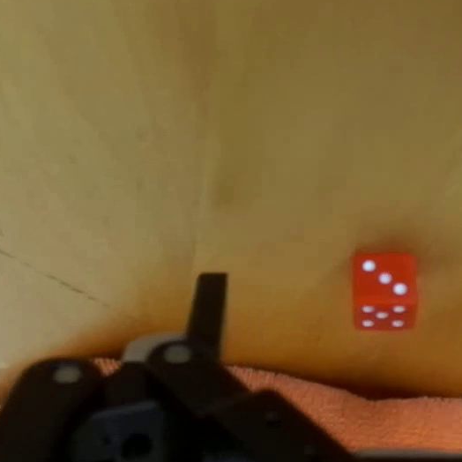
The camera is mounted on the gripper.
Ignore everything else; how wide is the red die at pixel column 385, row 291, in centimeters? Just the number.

1.7

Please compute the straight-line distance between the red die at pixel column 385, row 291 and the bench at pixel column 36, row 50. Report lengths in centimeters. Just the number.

10.0

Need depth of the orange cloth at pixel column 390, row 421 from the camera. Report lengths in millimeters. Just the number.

220

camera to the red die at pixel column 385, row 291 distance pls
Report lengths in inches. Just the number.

6.5

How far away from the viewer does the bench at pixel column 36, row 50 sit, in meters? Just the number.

0.123

